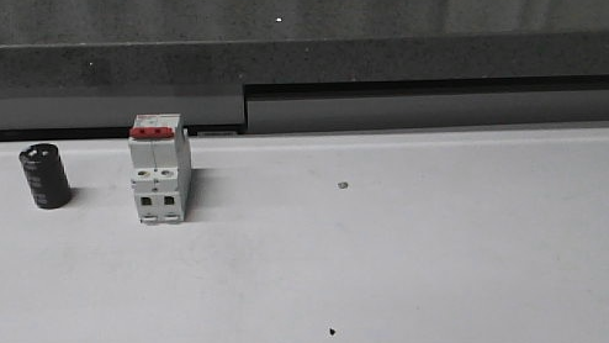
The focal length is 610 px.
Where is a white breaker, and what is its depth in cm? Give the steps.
Location: (158, 140)
Endpoints: (157, 115), (163, 221)
Size in the image = sqrt((163 - 157)^2 + (221 - 115)^2) = 106 px
Physical size: about 8.3 cm
Distance = focal length * physical size / size in the image = 610 * 8.3 / 106 = 47.8 cm
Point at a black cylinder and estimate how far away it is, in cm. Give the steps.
Location: (41, 158)
Endpoints: (35, 144), (56, 207)
Size in the image = sqrt((56 - 35)^2 + (207 - 144)^2) = 66 px
Physical size: about 5.3 cm
Distance = focal length * physical size / size in the image = 610 * 5.3 / 66 = 49.0 cm
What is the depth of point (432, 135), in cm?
57.5
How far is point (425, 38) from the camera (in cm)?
51.5
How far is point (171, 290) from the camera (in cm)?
42.3
